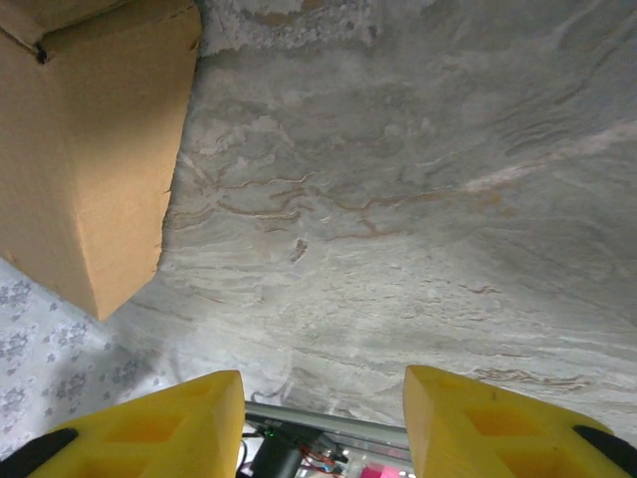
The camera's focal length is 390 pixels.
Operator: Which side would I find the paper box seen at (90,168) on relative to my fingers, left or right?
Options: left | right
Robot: left
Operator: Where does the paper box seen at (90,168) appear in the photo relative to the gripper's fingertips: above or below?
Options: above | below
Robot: above
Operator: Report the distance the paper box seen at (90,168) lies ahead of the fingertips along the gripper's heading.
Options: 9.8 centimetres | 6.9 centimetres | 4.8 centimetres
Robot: 6.9 centimetres
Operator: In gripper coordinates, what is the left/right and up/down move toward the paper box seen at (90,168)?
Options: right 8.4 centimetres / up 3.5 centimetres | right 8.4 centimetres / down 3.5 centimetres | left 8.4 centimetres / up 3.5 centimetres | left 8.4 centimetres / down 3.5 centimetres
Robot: left 8.4 centimetres / up 3.5 centimetres
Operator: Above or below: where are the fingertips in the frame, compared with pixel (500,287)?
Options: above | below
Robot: below
